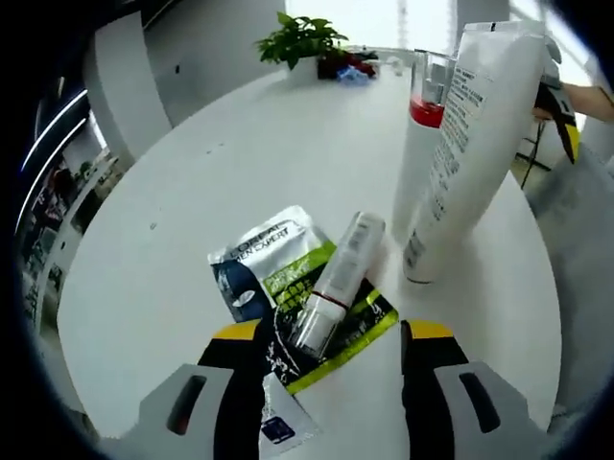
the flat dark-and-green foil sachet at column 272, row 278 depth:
0.176 m
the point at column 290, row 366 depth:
0.132 m
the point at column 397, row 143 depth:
0.304 m
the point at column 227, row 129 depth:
0.430 m
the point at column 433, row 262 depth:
0.106 m
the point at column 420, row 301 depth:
0.154 m
